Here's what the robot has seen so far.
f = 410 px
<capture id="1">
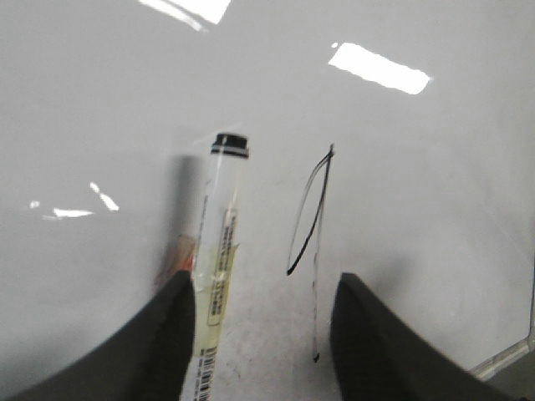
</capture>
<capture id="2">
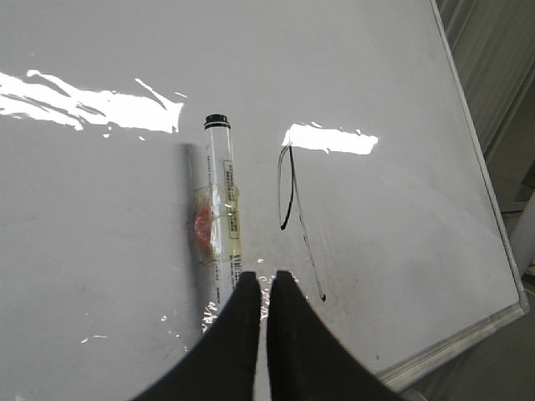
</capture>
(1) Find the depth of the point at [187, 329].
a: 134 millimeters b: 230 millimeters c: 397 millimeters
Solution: b
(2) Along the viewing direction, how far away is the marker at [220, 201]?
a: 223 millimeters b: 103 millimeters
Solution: a
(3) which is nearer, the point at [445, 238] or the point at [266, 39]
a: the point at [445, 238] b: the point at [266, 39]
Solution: b
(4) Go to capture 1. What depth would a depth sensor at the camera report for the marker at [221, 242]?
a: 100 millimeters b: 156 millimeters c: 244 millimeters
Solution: b
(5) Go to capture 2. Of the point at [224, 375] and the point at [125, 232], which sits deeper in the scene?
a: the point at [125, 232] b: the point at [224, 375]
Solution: a
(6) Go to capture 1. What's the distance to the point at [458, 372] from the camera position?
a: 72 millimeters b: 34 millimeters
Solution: a
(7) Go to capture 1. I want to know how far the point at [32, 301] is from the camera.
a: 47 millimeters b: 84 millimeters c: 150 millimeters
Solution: c
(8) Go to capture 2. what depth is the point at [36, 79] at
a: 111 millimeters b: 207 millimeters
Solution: b
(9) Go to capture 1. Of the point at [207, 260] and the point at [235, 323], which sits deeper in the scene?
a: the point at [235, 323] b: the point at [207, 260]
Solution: b
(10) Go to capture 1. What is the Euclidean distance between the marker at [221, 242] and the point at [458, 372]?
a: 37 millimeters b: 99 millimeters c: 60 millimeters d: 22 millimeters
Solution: b
